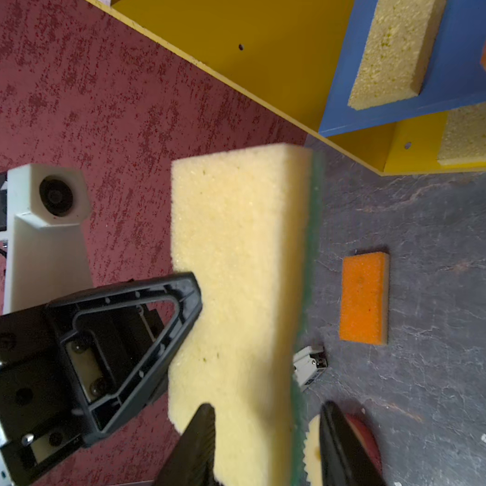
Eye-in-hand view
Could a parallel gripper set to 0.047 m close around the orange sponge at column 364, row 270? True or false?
false
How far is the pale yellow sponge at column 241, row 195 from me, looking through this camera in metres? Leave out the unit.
0.105
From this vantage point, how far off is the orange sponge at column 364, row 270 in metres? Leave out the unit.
0.442
